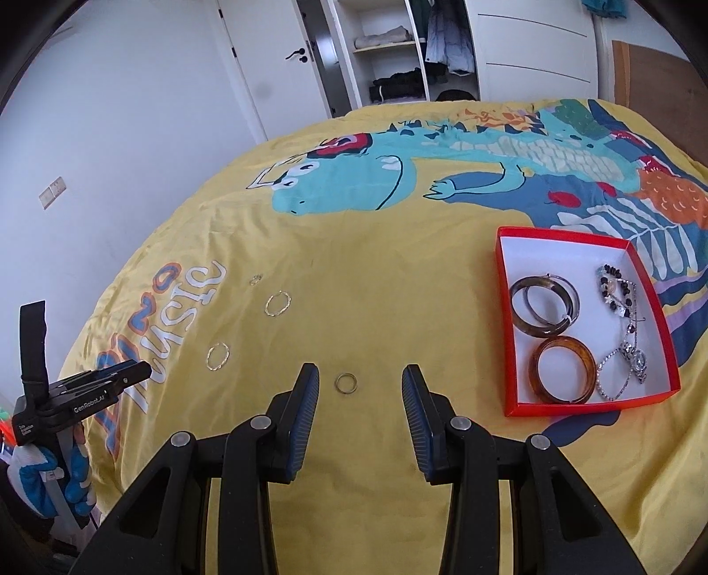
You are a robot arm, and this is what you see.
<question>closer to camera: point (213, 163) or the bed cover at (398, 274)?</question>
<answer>bed cover at (398, 274)</answer>
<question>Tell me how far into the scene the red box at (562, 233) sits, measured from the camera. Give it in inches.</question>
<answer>10.0</answer>
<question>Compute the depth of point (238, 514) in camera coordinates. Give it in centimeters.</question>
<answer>4.1</answer>
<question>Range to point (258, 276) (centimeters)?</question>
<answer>38.9</answer>
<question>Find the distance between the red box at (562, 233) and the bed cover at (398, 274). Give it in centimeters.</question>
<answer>21.5</answer>
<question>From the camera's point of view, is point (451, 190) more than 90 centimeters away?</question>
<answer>nope</answer>
